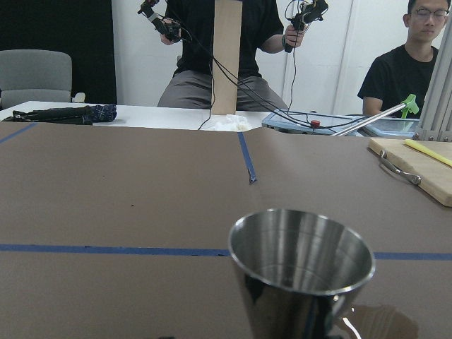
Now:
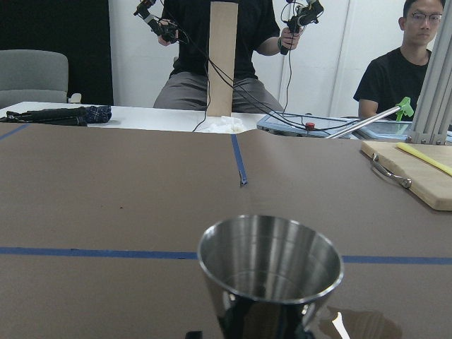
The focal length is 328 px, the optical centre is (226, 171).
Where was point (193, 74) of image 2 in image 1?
[196, 73]
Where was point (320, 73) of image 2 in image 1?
[324, 71]
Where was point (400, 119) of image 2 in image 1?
[406, 116]
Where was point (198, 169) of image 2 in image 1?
[206, 167]
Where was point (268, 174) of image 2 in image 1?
[277, 171]
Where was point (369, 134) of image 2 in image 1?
[375, 132]
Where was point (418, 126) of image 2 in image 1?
[425, 123]
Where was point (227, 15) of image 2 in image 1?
[231, 14]
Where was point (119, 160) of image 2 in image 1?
[127, 158]
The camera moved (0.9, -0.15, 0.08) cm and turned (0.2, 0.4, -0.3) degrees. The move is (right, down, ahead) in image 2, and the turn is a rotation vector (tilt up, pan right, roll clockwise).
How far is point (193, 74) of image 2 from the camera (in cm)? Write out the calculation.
In image 1: (196, 73)
Lens distortion: small
Corrected for the turn = (196, 73) rotated by (-0.2, -0.4, 0.3) degrees = (194, 74)
Disparity in x = 194 - 193 = 1 px, too small to triangulate
Estimated depth ≈ 153.7 cm
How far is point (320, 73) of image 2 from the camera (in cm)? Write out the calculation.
In image 1: (324, 71)
Lens distortion: small
Corrected for the turn = (324, 71) rotated by (-0.2, -0.4, 0.3) degrees = (322, 73)
Disparity in x = 322 - 320 = 2 px, too small to triangulate
Estimated depth ≈ 250.0 cm
